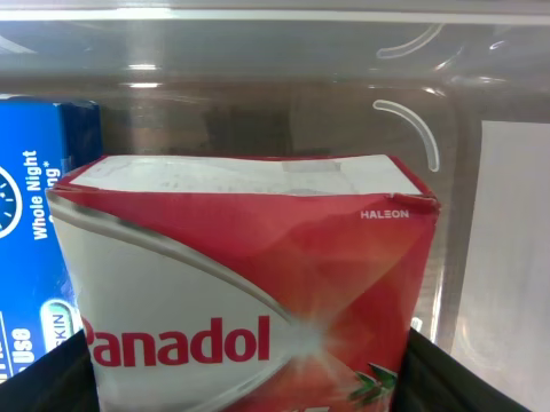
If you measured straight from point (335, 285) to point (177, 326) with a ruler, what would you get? 29 mm.
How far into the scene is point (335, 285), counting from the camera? 66 mm.
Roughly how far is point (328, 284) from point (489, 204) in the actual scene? 95 mm.
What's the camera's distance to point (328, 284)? 66 mm.
